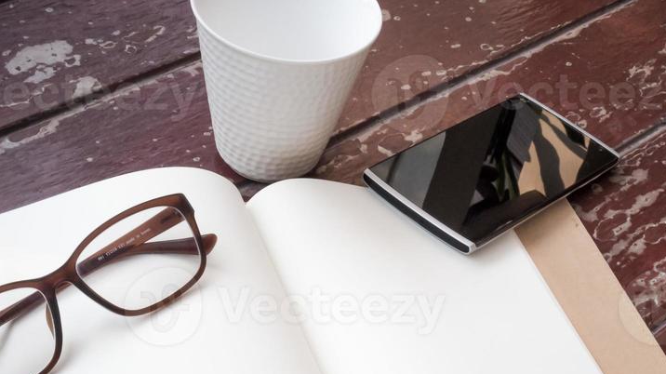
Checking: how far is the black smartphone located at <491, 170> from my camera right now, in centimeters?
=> 56.8 centimeters
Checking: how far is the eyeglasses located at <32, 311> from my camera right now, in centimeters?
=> 47.5 centimeters
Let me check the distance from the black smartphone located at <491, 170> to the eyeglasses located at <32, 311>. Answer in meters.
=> 0.212 meters
